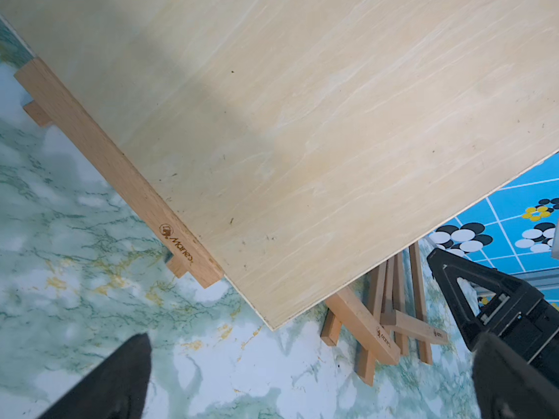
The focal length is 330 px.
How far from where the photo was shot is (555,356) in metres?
0.244

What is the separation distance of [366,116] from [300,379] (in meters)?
0.306

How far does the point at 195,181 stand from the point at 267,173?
2.17 inches

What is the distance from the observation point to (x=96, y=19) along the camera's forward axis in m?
0.223

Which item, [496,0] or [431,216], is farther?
[431,216]

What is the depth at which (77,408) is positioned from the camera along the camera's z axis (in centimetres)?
7.6

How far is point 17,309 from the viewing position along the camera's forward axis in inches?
9.60

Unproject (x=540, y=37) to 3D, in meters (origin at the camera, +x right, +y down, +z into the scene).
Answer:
(0.166, -0.102, 0.188)

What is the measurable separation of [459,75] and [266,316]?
23.5 cm

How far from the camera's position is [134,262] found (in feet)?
0.989

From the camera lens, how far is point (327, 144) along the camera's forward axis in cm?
23.5

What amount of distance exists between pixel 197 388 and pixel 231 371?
0.122 ft

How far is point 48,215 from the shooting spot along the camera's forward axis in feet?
0.866

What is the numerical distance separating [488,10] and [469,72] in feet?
0.119

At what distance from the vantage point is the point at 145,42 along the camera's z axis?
225mm

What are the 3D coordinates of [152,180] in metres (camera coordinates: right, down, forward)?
(-0.094, -0.022, 0.258)

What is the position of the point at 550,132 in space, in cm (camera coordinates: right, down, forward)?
(18.5, -4.9, 20.8)

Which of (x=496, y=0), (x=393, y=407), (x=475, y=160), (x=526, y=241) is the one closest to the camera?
(x=496, y=0)

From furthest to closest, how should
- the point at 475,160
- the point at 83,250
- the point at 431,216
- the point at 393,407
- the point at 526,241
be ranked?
the point at 526,241, the point at 393,407, the point at 83,250, the point at 431,216, the point at 475,160

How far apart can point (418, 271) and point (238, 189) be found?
0.503m

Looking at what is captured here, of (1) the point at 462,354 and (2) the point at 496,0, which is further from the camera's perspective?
(1) the point at 462,354

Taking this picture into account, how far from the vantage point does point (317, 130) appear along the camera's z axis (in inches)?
9.14

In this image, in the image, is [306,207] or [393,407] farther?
[393,407]
